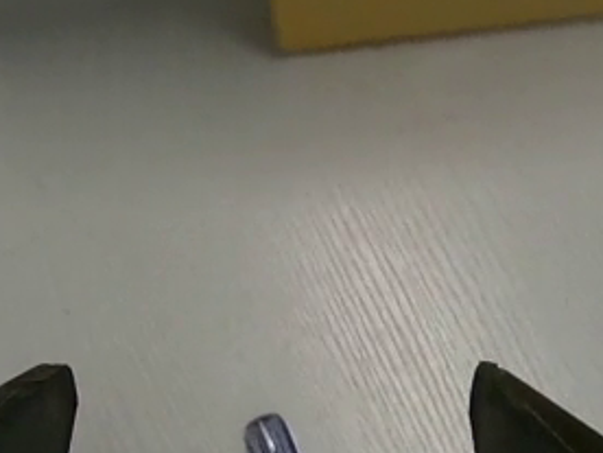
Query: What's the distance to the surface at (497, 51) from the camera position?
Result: 41.8 centimeters
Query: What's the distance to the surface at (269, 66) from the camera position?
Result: 42.0 centimeters
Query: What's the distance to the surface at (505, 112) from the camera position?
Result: 40.9 centimeters
